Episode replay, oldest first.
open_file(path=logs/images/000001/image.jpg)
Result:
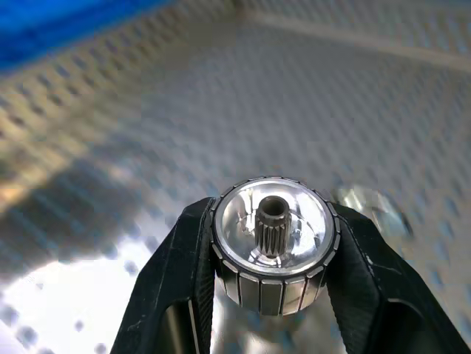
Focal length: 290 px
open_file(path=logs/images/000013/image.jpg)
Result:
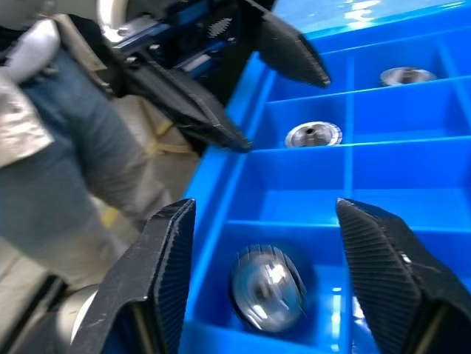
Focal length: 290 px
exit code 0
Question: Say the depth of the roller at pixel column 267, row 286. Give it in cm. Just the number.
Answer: 11.3

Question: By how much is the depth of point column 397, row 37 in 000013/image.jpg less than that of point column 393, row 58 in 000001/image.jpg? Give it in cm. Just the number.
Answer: 6.7

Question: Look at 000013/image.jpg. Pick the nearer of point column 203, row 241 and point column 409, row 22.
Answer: point column 203, row 241

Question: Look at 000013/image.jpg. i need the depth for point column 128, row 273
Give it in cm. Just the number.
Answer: 6.5

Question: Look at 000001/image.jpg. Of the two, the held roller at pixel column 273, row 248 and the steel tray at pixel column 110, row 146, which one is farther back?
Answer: steel tray

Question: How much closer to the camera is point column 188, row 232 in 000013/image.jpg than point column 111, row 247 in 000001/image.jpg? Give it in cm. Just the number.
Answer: 6.7

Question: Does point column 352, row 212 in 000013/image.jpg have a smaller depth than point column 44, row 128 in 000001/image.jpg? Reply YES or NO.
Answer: YES.

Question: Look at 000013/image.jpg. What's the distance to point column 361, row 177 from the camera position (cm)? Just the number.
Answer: 15.7

